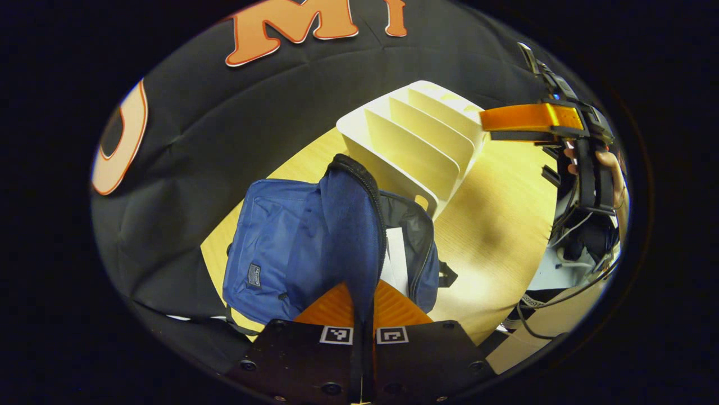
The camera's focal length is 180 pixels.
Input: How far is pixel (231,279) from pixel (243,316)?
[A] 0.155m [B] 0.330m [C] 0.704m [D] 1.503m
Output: [A] 0.155m
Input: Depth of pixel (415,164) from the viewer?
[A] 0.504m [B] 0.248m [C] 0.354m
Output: [C] 0.354m
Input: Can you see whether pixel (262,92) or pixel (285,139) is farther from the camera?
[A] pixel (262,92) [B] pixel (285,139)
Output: [B] pixel (285,139)
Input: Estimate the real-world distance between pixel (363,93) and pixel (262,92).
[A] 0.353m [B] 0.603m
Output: [A] 0.353m
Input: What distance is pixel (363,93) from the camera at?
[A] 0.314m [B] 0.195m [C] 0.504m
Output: [C] 0.504m
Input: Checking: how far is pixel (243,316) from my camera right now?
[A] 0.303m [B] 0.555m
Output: [A] 0.303m
